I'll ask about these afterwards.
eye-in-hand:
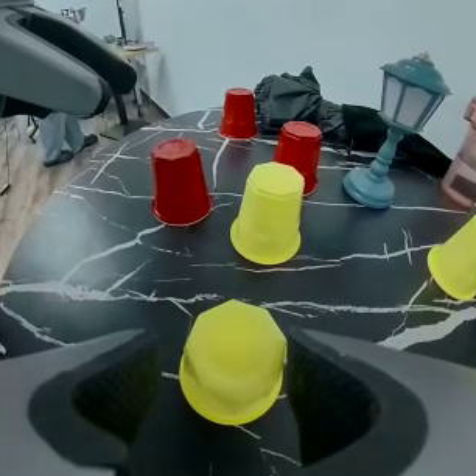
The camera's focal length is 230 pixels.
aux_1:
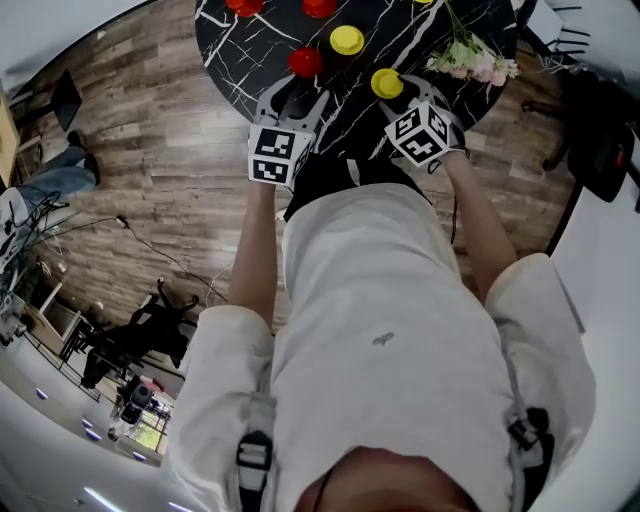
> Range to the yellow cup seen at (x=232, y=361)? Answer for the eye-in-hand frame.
about 0.10 meters
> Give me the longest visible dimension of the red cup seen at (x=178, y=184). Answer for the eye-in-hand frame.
about 0.10 meters
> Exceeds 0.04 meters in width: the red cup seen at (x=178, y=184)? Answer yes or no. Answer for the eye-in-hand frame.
yes
